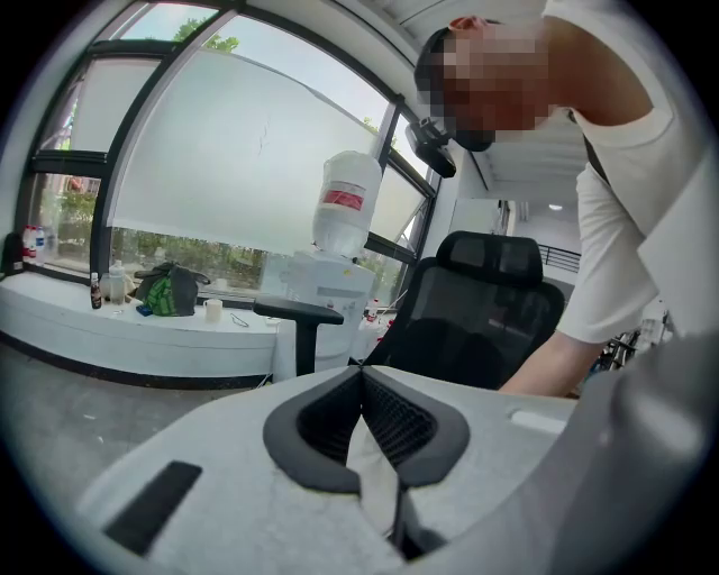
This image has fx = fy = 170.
### I need to know which of the point at [343, 237] and the point at [406, 210] is farther from the camera. Answer in a sentence.
For the point at [343, 237] versus the point at [406, 210], the deeper object is the point at [406, 210].

### I need to know which of the point at [239, 348] and the point at [388, 297] is farther from the camera. Answer in a sentence.
For the point at [239, 348] versus the point at [388, 297], the deeper object is the point at [388, 297].

### I need to know which of the point at [280, 343] and the point at [346, 140] is farther from the camera. Answer in a sentence.
For the point at [280, 343] versus the point at [346, 140], the deeper object is the point at [346, 140].

### please estimate depth for the point at [267, 209]
Tell me briefly.
The depth of the point at [267, 209] is 97.2 cm.

### Calculate the distance from the point at [267, 209] to the point at [406, 210]. Answer in a sentence.
Measured point to point, the point at [267, 209] and the point at [406, 210] are 144.6 cm apart.

### Give me the direct distance from the point at [280, 343] to the point at [388, 297]. Answer in a sentence.
From the point at [280, 343] to the point at [388, 297] it is 146.9 cm.

### How far is the point at [346, 140] from the point at [343, 237]? Answer in a sentence.
From the point at [346, 140] to the point at [343, 237] it is 101.7 cm.

